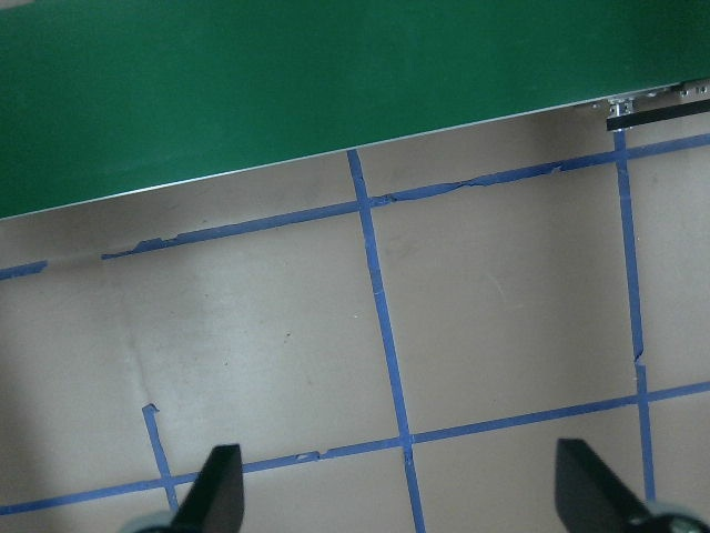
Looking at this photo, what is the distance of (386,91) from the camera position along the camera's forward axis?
0.384 metres

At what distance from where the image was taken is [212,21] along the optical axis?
375 mm

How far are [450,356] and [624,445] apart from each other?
20.3 cm

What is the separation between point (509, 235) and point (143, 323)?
0.360 meters

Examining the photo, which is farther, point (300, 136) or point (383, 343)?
point (383, 343)

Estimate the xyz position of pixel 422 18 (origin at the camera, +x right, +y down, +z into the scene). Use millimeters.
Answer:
(46, -182, 378)

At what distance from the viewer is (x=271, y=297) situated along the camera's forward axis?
492mm

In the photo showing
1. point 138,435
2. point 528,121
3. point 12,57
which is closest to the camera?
point 12,57

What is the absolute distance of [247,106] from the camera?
0.385 m

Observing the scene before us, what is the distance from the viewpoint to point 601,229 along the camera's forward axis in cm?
48.1

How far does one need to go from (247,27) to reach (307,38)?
0.146ft

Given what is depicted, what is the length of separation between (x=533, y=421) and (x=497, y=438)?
0.039 m

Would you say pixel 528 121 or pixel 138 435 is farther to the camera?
pixel 138 435

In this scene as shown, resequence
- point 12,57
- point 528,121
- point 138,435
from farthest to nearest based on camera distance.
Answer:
1. point 138,435
2. point 528,121
3. point 12,57

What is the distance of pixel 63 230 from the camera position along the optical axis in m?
0.480

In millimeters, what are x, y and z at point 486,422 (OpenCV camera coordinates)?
(127, 157, 515)

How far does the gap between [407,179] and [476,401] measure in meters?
0.230

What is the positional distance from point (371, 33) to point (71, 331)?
15.35 inches

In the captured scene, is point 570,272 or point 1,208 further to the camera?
point 570,272

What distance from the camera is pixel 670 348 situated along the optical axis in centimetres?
50.2

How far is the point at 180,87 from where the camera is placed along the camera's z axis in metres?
0.383

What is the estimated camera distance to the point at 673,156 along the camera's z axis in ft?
1.541

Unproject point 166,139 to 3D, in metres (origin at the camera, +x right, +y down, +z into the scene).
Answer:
(-0.146, -0.096, 0.388)
